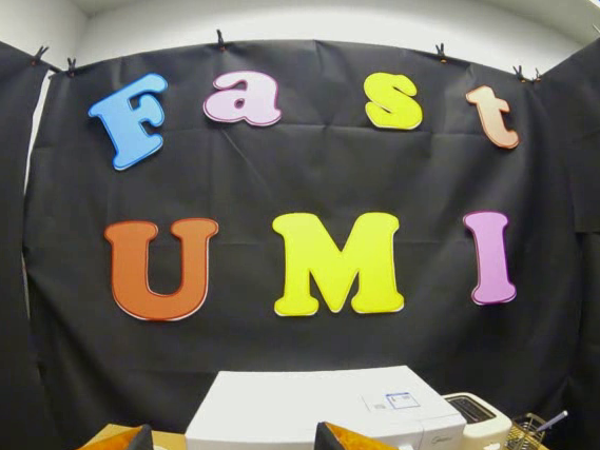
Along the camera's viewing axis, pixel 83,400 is 25.7 inches out.
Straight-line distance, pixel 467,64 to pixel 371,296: 40.9 inches.
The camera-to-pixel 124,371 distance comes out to 27.2 inches.
